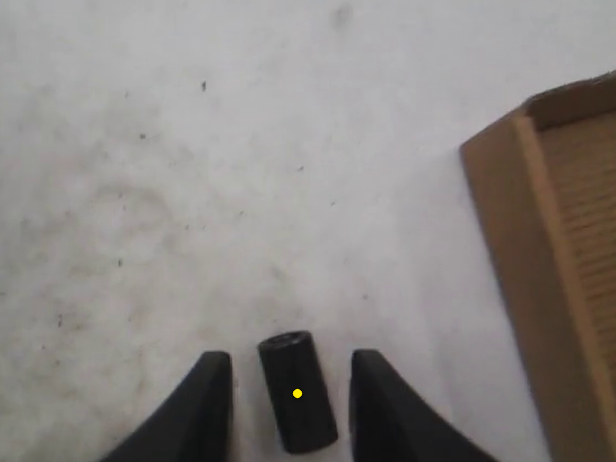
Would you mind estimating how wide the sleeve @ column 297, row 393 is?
~0.017 meters

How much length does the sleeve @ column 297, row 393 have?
~0.035 meters

